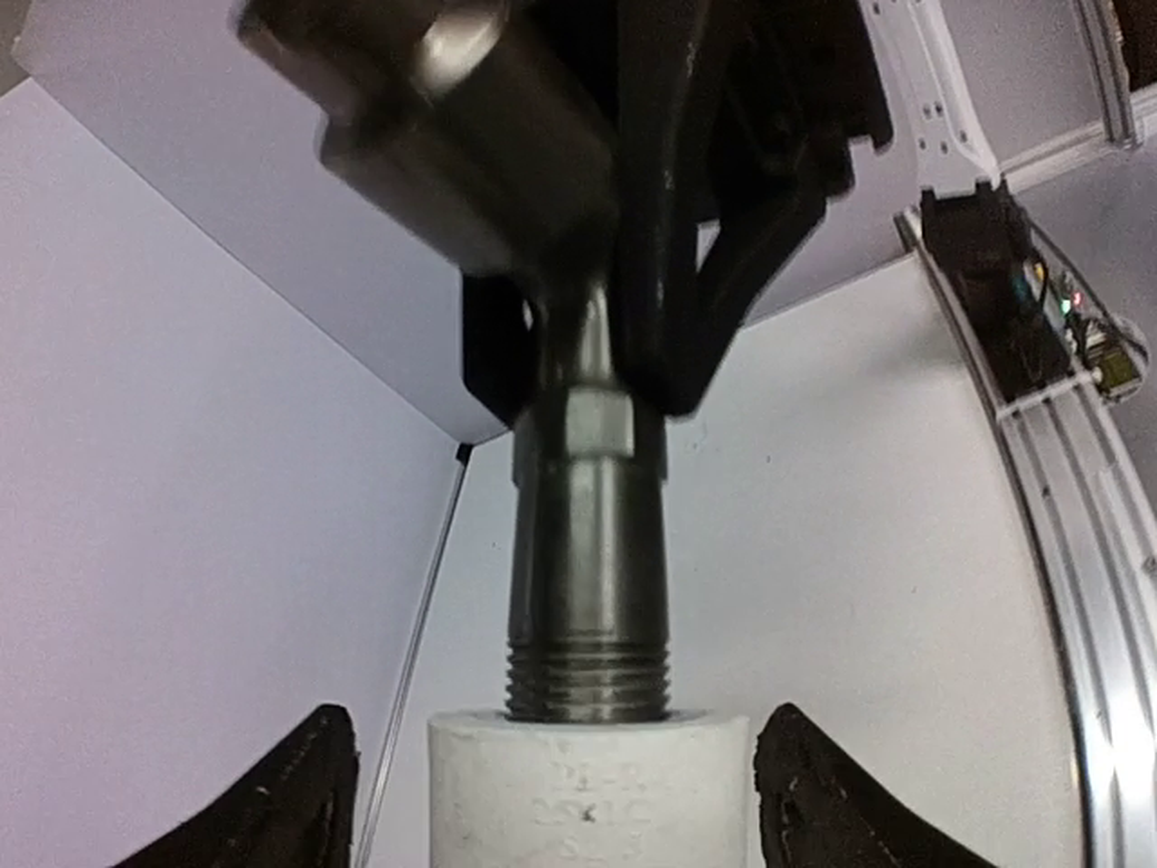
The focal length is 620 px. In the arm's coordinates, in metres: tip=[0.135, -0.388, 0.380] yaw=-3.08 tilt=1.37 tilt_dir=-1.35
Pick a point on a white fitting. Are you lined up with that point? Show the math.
White fitting: pixel (588, 787)
Going straight down, the gripper lands at: (923, 854)
Offset right in the image ≈ 0.026 m, ignoring height (the point only appears left of the landing spot because of the viewpoint)
Offset up in the image ≈ -0.021 m, ignoring height (the point only appears above the landing spot because of the viewpoint)
Image right, in the arm's axes = (cos(yaw), sin(yaw)) = (cos(-3.08), sin(-3.08)) = (-0.998, -0.062)
Image up, in the arm's axes = (-sin(yaw), cos(yaw)) = (0.062, -0.998)
Move = offset right × image right + offset up × image up = 0.026 × (-0.998, -0.062) + (-0.021) × (0.062, -0.998) = (-0.027, 0.019) m
Goal = tip + move = (0.135, -0.388) + (-0.027, 0.019) = (0.108, -0.369) m
Distance to move = √((-0.027)² + 0.019²) = 0.033 m
Lined up (within 0.02 m)? 0.033 ≥ 0.02, so no
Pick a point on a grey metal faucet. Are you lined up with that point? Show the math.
Grey metal faucet: pixel (588, 579)
Going straight down, the gripper lands at: (923, 854)
Offset right in the image ≈ 0.029 m, ignoring height (the point only appears left of the landing spot because of the viewpoint)
Offset up in the image ≈ 0.002 m
Image right, in the arm's axes = (cos(yaw), sin(yaw)) = (cos(-3.08), sin(-3.08)) = (-0.998, -0.062)
Image up, in the arm's axes = (-sin(yaw), cos(yaw)) = (0.062, -0.998)
Move = offset right × image right + offset up × image up = 0.029 × (-0.998, -0.062) + 0.002 × (0.062, -0.998) = (-0.029, -0.004) m
Goal = tip + move = (0.135, -0.388) + (-0.029, -0.004) = (0.106, -0.392) m
Distance to move = √((-0.029)² + (-0.004)²) = 0.029 m
Lined up (within 0.02 m)? 0.029 ≥ 0.02, so no
